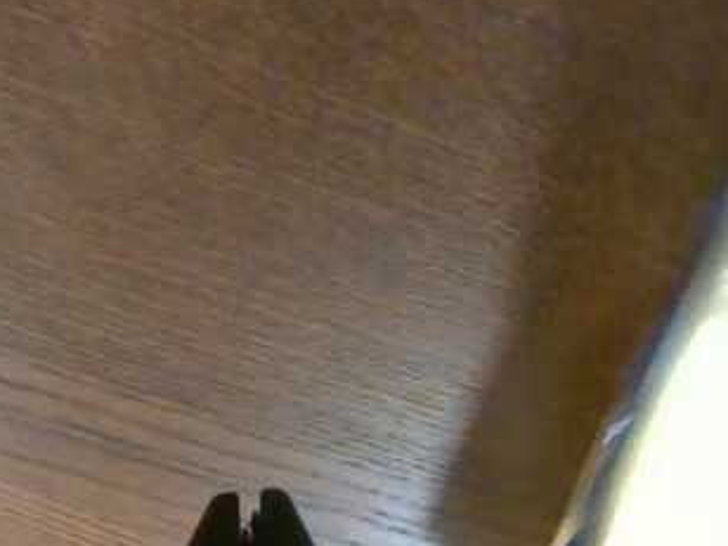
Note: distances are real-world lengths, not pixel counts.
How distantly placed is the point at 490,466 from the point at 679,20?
106 millimetres

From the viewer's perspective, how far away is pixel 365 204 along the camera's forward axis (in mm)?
166

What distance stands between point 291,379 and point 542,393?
2.27 inches

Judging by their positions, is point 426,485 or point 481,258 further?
point 426,485

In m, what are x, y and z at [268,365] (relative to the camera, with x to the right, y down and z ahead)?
(-0.023, 0.022, 0.179)

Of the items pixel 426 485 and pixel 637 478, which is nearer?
pixel 637 478

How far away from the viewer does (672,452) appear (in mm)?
165

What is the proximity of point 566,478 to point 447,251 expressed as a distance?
6.6 cm

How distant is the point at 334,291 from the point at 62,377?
0.069 meters

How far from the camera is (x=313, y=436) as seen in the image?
186mm

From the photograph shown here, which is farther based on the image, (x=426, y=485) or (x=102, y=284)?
(x=426, y=485)

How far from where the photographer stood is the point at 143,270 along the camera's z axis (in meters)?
0.169

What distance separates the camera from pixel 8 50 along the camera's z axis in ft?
0.491

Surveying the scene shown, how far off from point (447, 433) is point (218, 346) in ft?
0.191

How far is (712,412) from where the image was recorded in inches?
6.37

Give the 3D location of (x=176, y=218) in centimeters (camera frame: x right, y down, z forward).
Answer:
(-4.1, -1.2, 16.5)

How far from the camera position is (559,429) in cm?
18.8

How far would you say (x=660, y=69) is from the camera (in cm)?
15.8

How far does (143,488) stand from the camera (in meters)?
0.190

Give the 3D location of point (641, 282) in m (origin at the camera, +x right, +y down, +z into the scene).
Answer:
(0.059, 0.002, 0.175)
